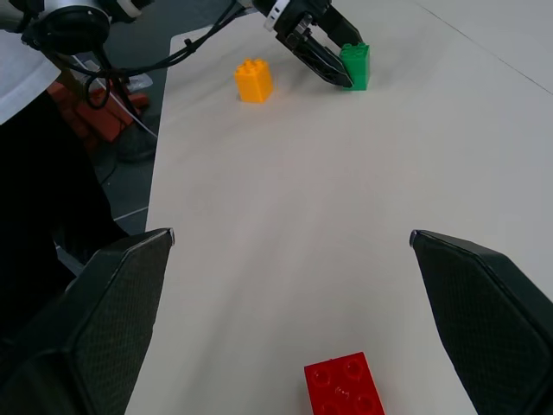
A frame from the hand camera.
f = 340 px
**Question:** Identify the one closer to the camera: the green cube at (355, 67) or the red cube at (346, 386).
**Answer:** Between the green cube at (355, 67) and the red cube at (346, 386), the one closer to the camera is the red cube.

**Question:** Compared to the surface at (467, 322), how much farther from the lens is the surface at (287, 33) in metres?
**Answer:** The depth gap between the surface at (467, 322) and the farther surface at (287, 33) is 0.273 meters.

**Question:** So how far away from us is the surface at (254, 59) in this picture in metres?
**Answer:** The distance from the camera to the surface at (254, 59) is 0.483 meters.

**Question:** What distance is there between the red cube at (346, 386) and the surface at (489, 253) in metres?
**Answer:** The 3D distance between the red cube at (346, 386) and the surface at (489, 253) comes to 0.108 meters.

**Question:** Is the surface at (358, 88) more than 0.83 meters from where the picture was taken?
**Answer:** No.

